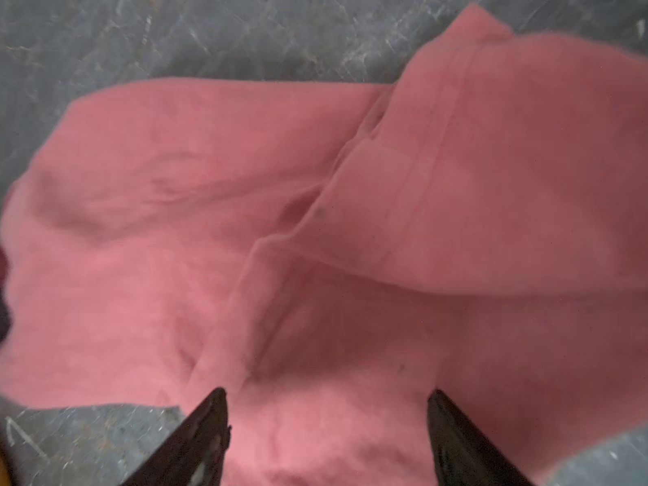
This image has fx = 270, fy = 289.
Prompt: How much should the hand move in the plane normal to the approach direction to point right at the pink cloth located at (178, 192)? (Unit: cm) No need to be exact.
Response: Go 8 cm to the left and 4 cm up.

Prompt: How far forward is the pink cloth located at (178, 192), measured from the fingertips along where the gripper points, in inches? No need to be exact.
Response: 3 in or so.

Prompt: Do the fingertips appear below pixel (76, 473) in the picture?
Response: No.

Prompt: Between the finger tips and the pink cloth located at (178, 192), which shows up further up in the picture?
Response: The pink cloth located at (178, 192) is further up in the picture.

